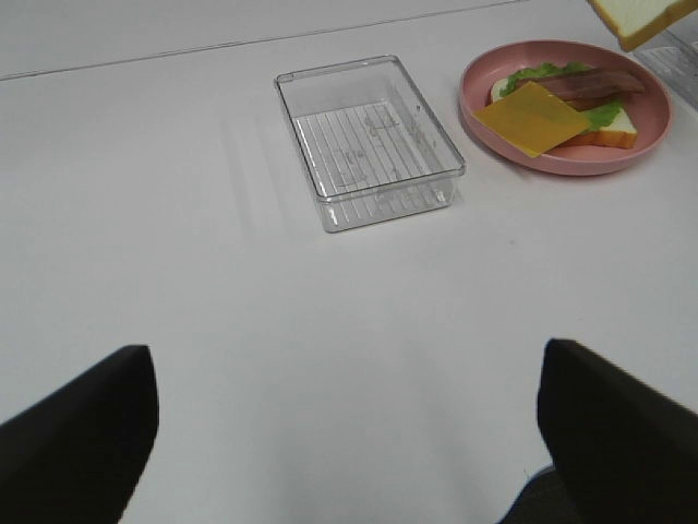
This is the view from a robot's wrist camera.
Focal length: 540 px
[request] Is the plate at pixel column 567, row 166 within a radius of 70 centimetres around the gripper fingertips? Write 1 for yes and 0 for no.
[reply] 1
